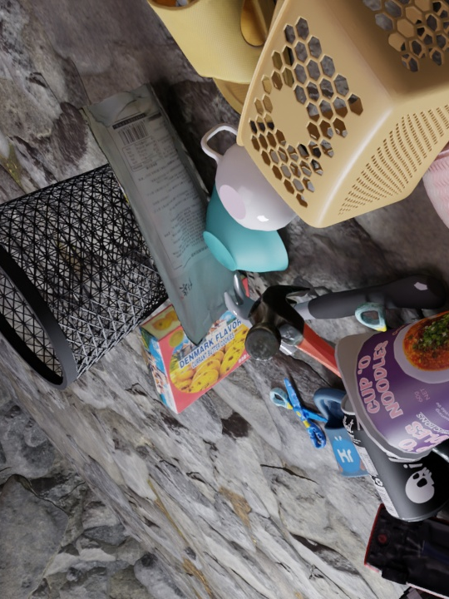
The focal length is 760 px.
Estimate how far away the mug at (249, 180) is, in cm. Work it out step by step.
Edges: (207, 131), (276, 230)
Physical size parallel to the image plane: about 11.6 cm
Size in the image = sqrt((276 - 207)^2 + (230 - 131)^2) = 121 px
Distance from the camera = focal length * physical size / size in the image = 760 * 11.6 / 121 = 72.9 cm
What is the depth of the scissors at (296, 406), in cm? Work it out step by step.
Edges: (272, 388), (324, 446)
Physical size parallel to the image plane: about 10.7 cm
Size in the image = sqrt((324 - 272)^2 + (446 - 388)^2) = 78 px
Distance from the camera = focal length * physical size / size in the image = 760 * 10.7 / 78 = 104.3 cm
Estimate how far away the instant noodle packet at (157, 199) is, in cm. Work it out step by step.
Edges: (117, 93), (220, 317)
Physical size parallel to the image plane: about 26.9 cm
Size in the image = sqrt((220 - 117)^2 + (317 - 93)^2) = 247 px
Distance from the camera = focal length * physical size / size in the image = 760 * 26.9 / 247 = 82.8 cm
